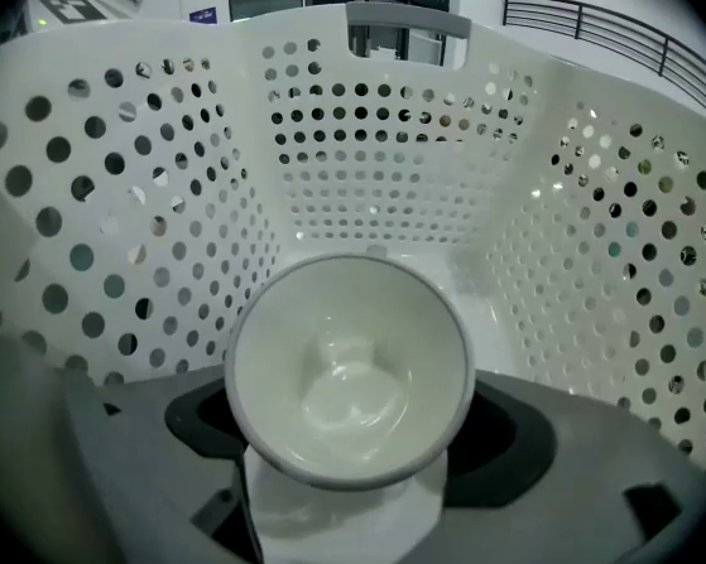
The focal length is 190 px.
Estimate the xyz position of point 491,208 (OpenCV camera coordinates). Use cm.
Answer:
(13.8, -7.1, 15.7)

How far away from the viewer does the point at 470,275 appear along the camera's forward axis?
18.9 centimetres

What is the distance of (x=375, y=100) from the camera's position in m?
0.099

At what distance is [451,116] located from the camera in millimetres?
101

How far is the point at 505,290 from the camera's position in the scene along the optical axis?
15.6 cm

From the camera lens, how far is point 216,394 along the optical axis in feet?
0.204

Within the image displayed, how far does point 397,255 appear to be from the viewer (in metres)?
0.210

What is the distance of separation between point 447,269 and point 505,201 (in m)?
0.091

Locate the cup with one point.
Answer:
(349, 362)

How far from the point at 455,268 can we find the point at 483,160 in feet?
0.366

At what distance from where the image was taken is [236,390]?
62 mm

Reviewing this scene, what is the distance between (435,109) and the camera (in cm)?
9.8

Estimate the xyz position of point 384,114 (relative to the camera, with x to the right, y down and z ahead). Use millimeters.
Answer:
(23, -120, 107)
